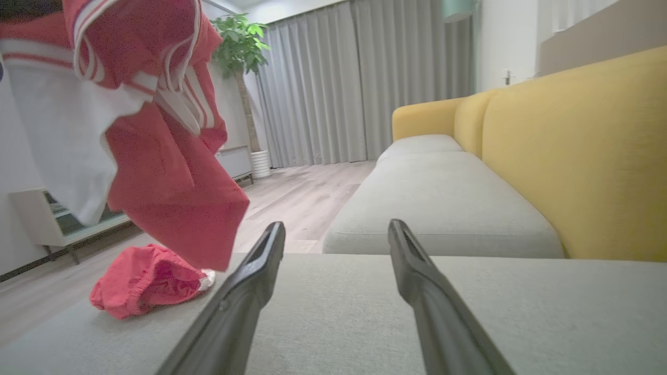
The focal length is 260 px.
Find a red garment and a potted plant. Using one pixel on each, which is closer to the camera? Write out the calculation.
Red garment: pixel (149, 279), depth ≈ 37.8 cm
Potted plant: pixel (237, 55), depth ≈ 306.4 cm
Comparison: 37.8 < 306.4
Closer: red garment
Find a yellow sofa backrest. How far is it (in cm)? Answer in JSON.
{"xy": [575, 134], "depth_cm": 53.5}
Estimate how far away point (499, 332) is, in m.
0.27
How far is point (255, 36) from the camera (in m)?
3.16
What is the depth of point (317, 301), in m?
0.35
